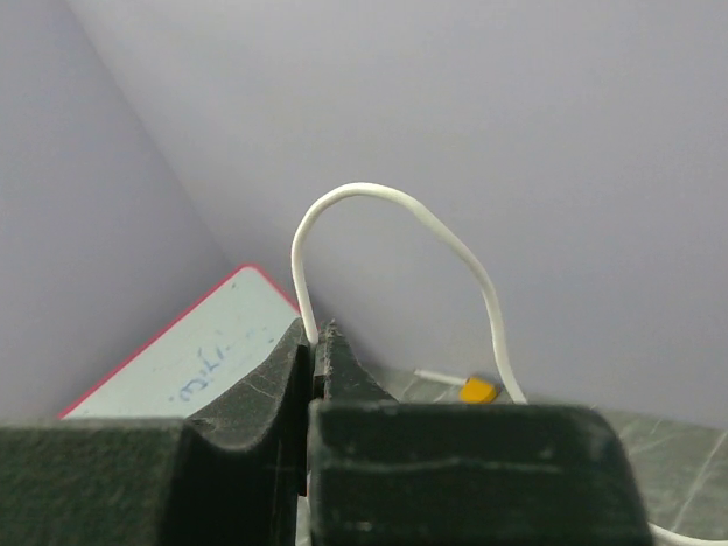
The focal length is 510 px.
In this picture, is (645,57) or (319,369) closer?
(319,369)

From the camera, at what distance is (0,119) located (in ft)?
2.252

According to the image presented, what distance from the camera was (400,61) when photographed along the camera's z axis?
551 millimetres

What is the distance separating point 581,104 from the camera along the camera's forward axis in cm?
48.6

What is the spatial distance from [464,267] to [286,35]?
0.372 metres

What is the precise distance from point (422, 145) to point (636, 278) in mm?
282

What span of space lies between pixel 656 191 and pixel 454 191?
0.212 meters

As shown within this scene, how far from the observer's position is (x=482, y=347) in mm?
776

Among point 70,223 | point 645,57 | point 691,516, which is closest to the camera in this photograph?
point 645,57

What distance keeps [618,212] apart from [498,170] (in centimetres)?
13.1

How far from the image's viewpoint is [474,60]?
0.510 m

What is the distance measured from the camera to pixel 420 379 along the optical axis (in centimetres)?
87.7

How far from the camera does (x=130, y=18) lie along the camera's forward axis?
71.5 centimetres

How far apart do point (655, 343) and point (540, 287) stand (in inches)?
5.63

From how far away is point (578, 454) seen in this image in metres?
0.033

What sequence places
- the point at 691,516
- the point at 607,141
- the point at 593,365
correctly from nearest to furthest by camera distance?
the point at 607,141 < the point at 691,516 < the point at 593,365

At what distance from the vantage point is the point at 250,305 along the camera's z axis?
0.837m

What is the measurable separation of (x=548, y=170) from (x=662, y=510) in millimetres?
408

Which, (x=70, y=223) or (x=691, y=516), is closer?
(x=691, y=516)

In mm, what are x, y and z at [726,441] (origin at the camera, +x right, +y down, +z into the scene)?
(435, 202, 625)

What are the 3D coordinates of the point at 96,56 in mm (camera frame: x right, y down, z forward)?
(-433, -350, 790)

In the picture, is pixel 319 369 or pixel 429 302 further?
pixel 429 302

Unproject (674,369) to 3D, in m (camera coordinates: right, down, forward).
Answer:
(0.372, 0.115, 0.621)
